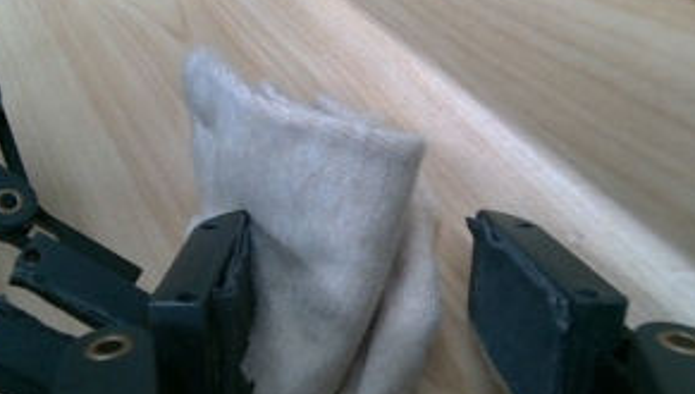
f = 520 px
1. Pick the farther one: pixel (619, 161) or pixel (400, 72).
Pixel (400, 72)
2. What depth would a depth sensor at the camera report for pixel (15, 197)? No need to be exact.
95 millimeters
3. From where the camera sits, does pixel (471, 75) lie nearer than pixel (626, 345)? True or false?
False
4. For this image, determine the depth of pixel (294, 10). No need to be exact.
161 millimeters
5. Compute the depth of pixel (476, 122) in camera coordinates. No need to be exact.
125 millimeters
6. Say how far pixel (619, 161) is from pixel (476, 122). No need to be exact.
31 millimeters
